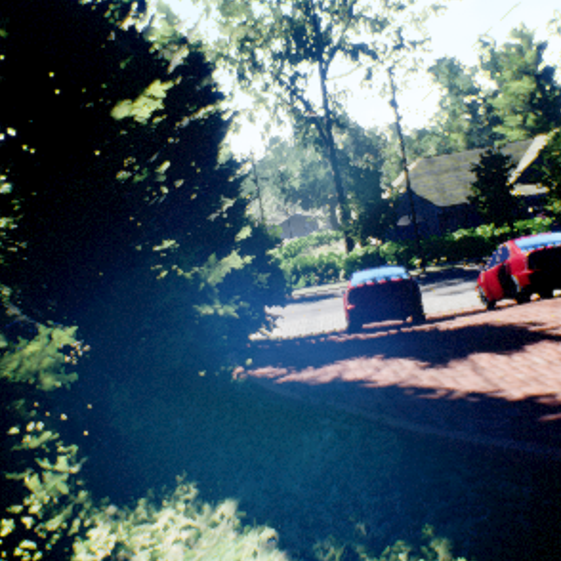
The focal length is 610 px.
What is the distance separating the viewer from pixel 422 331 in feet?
41.8

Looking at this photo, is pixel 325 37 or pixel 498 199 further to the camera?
pixel 325 37

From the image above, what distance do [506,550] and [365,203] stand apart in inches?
1204

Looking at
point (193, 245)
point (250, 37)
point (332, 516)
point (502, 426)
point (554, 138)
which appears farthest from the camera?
point (250, 37)

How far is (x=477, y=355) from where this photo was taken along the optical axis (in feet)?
31.0

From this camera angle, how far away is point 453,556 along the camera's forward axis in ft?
16.0

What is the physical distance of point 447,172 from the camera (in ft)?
164

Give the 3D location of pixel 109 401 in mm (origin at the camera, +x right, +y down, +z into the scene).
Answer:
(-2545, 1767, 9456)

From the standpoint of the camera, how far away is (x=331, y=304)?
97.4ft

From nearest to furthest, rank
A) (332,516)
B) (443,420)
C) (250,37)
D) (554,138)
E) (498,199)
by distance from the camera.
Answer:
(332,516) → (443,420) → (554,138) → (498,199) → (250,37)

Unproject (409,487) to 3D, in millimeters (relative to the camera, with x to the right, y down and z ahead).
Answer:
(1209, 1901, 5819)

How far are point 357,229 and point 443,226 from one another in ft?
49.6

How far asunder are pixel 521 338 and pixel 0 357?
25.2ft

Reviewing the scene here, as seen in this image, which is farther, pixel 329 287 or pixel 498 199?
pixel 329 287

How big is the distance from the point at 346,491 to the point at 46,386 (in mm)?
3055

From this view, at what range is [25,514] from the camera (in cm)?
663

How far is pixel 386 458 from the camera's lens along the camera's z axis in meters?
6.52

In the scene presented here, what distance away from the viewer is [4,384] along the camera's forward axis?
566 cm

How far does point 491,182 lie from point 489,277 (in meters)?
20.0

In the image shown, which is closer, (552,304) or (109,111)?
(109,111)

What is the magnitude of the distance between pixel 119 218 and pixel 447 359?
19.1ft

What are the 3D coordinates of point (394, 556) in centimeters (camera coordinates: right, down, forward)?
(92, 218, 504)

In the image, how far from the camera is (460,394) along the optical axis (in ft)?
25.7
